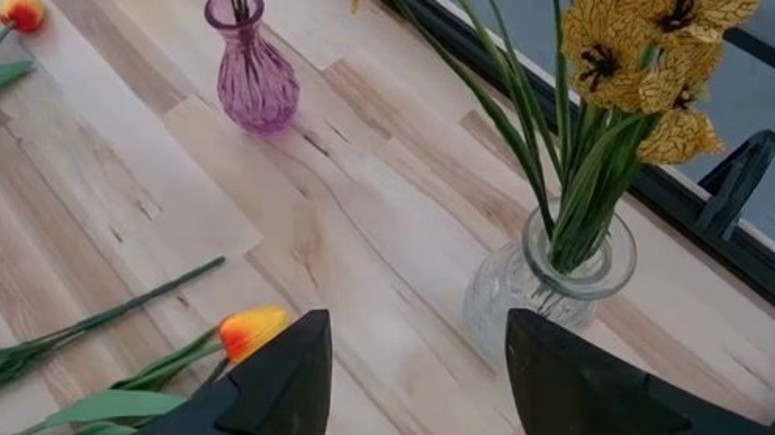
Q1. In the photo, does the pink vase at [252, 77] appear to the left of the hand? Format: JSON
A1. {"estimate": true}

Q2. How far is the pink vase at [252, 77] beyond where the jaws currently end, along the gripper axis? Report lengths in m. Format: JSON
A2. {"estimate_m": 0.283}

